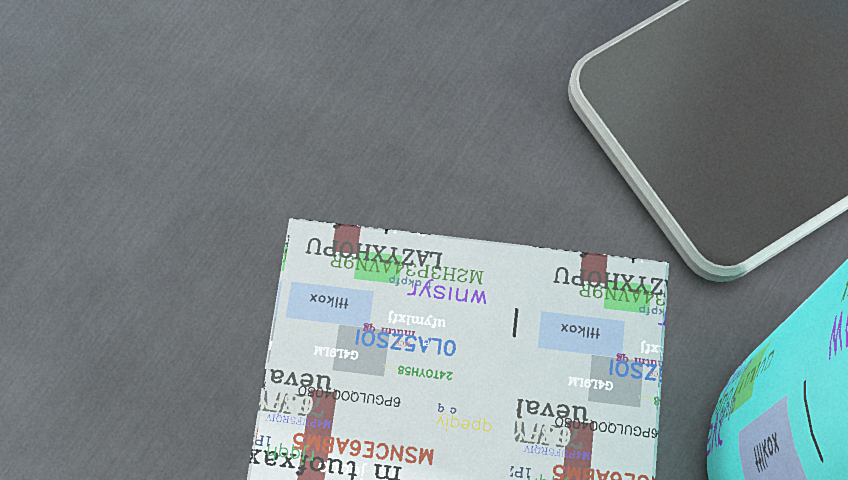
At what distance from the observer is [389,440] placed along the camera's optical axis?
287mm

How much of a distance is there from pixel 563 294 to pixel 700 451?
0.053 meters

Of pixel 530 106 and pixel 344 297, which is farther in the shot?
pixel 530 106

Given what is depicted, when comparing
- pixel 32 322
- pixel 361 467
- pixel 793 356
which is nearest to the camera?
pixel 793 356

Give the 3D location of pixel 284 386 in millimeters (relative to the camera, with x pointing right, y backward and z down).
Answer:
(-31, -290, 32)

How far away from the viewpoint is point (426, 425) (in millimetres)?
288

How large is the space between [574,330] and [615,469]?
0.032 metres

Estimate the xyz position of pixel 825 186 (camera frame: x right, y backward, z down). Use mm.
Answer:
(99, -326, -13)

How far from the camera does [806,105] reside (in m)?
0.333

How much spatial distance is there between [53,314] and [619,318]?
13.7cm

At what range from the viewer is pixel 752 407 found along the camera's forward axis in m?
0.267

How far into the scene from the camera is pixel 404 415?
0.947 feet

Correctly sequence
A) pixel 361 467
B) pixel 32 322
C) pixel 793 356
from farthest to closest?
pixel 32 322, pixel 361 467, pixel 793 356

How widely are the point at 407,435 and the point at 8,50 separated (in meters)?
0.151

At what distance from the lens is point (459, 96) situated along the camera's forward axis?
0.342m

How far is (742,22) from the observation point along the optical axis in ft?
1.117

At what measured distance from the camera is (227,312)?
323mm

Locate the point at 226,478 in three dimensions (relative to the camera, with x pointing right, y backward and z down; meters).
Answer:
(-0.046, -0.310, 0.056)

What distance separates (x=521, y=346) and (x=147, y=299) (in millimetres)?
95

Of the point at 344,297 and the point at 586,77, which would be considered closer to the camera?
the point at 344,297

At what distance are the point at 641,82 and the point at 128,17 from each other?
135 millimetres

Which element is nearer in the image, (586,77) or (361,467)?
(361,467)

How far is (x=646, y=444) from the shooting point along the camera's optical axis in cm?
28.7
